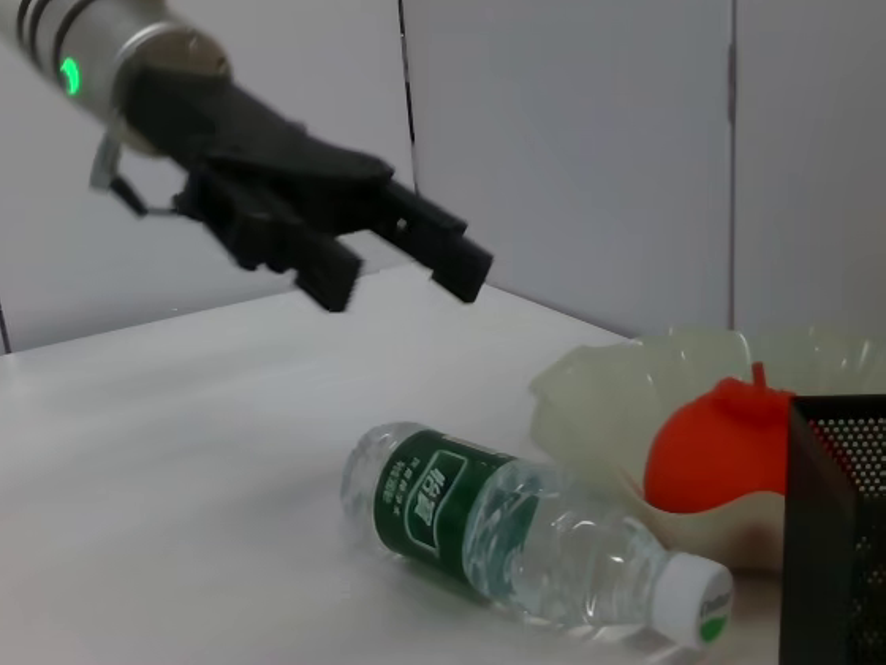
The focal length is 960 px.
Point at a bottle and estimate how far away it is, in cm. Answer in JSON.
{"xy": [508, 523], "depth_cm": 39.0}
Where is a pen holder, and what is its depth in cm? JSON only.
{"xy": [834, 521], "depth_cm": 28.8}
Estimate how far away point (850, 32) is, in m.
0.512
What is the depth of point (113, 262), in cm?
88.1
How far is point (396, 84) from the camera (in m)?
0.939
